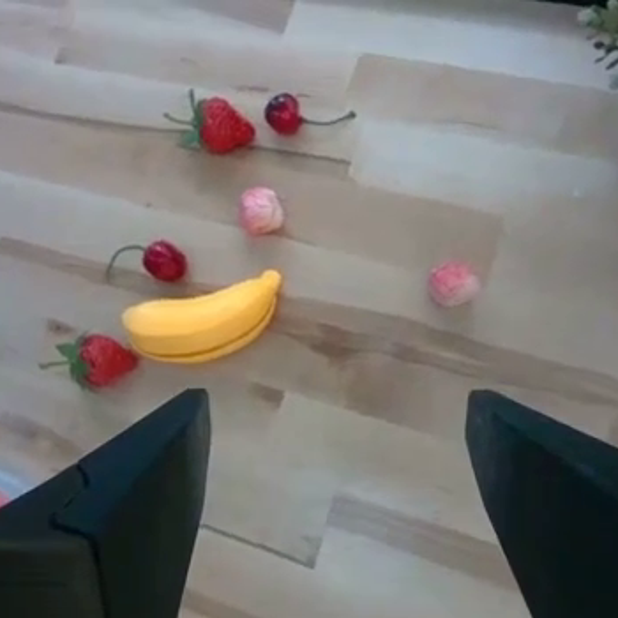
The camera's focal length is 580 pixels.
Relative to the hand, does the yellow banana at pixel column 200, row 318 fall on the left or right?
Left
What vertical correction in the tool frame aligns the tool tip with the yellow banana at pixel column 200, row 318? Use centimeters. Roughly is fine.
6 centimeters down
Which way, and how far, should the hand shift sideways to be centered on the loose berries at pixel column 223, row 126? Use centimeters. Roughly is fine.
6 centimeters left
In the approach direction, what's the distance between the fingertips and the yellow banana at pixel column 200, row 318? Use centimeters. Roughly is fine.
20 centimeters
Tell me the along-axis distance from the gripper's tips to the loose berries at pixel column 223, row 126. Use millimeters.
269 millimeters
